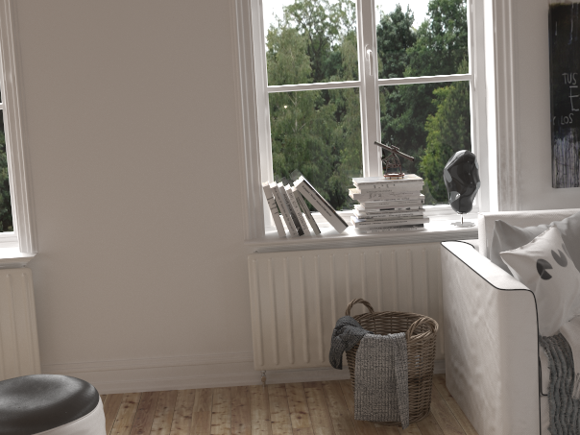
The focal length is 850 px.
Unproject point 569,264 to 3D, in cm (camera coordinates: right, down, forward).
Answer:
(102, 17, 318)

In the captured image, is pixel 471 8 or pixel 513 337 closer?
pixel 513 337

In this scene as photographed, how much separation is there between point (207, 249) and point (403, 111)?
3.64 ft

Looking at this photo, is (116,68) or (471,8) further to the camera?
(471,8)

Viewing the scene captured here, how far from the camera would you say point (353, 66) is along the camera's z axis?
3.93 m

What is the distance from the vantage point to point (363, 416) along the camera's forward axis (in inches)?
133

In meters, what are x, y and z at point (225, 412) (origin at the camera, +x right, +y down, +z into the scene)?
(-0.27, 0.81, 3.61)

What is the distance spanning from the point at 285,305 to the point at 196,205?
597 mm

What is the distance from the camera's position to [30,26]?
3607mm

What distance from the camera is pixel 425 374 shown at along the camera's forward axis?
11.4 feet

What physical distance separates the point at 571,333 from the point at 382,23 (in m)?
1.66

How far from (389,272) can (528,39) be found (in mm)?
1184

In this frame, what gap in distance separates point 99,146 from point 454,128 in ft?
5.38

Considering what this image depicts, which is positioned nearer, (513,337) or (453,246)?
(513,337)

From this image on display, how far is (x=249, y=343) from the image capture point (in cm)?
390

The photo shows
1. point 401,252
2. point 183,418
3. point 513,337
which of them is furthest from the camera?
point 401,252

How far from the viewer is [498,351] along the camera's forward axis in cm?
296

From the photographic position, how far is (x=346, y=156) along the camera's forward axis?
4.00m

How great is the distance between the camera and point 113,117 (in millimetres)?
3693

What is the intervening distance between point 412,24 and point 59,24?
5.23 feet

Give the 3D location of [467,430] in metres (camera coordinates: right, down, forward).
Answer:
(0.67, 0.81, 3.34)

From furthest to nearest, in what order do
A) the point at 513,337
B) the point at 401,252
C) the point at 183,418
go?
the point at 401,252 → the point at 183,418 → the point at 513,337

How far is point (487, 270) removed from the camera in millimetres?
3144
